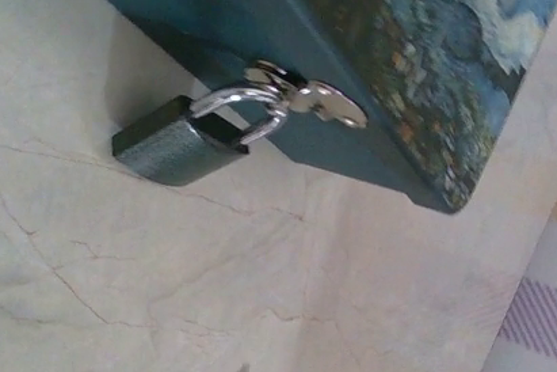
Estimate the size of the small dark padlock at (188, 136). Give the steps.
Real span ≈ 5.0 cm
Edges: (129, 166), (280, 92)
Span in the image = √((280 − 129)² + (166 − 92)²) = 168 px
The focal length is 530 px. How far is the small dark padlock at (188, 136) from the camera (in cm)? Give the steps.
Depth = focal length × real span ÷ span in the image = 530 × 5.0 ÷ 168 = 15.8 cm
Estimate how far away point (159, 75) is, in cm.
16.7
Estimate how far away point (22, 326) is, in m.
0.16
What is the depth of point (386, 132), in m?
0.14
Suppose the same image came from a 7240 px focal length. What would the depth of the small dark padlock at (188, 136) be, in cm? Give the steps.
Depth = focal length × real span ÷ span in the image = 7240 × 5.0 ÷ 168 = 215.5 cm
